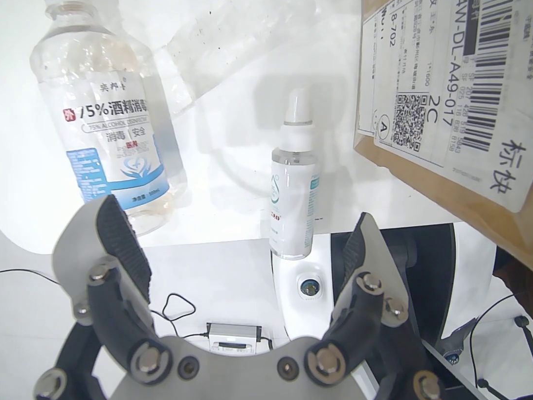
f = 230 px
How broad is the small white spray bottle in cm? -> 3.6
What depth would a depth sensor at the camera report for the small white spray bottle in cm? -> 17.3
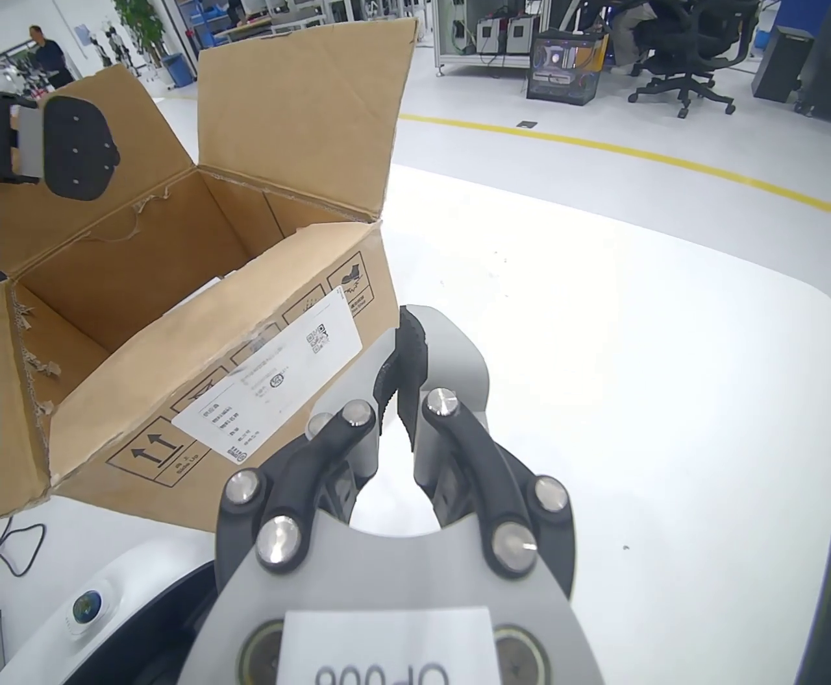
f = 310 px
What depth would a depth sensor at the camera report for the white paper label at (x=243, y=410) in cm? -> 20.2
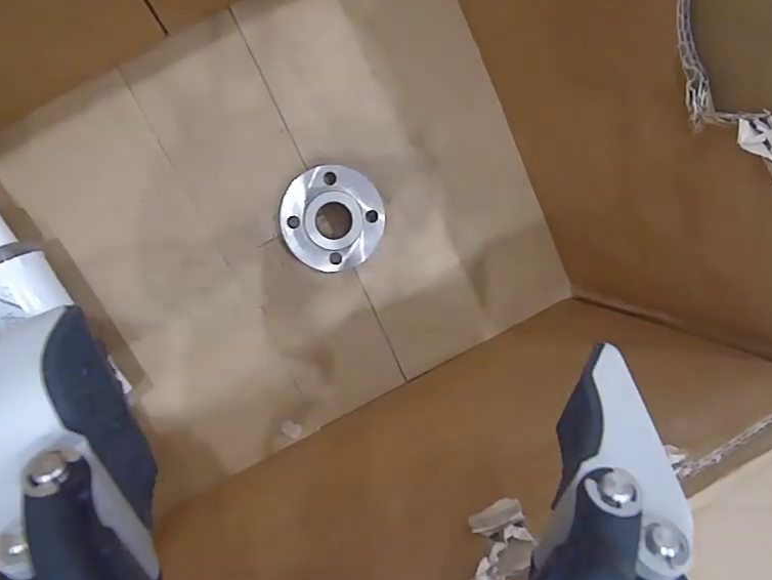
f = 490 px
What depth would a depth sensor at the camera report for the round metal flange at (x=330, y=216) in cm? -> 25.5
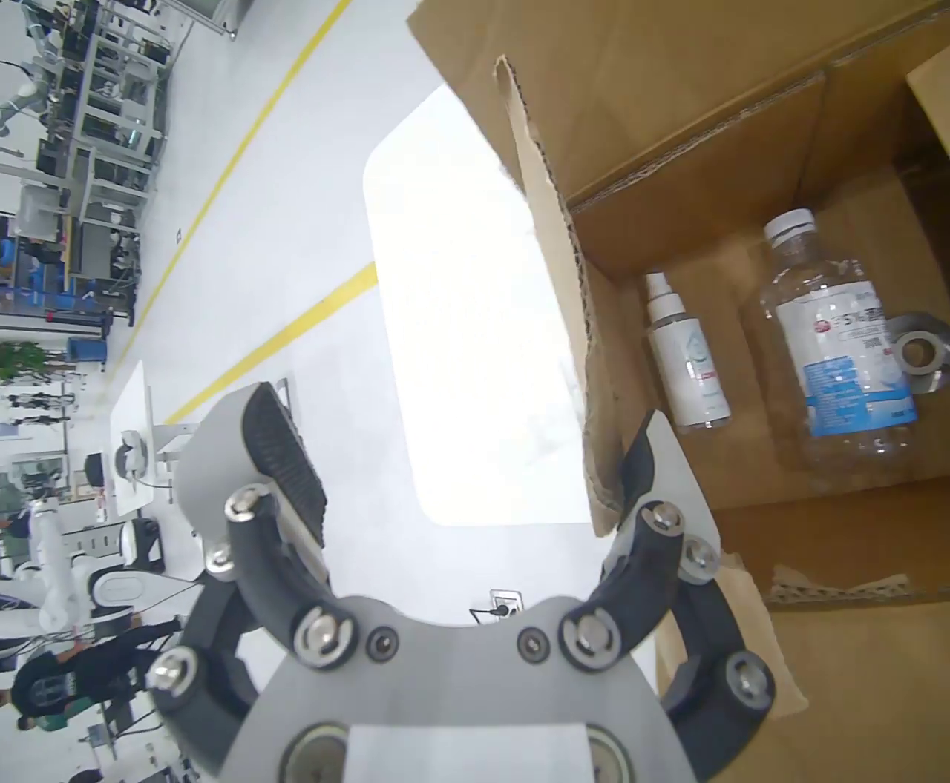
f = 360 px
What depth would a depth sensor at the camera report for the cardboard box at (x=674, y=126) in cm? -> 17.0
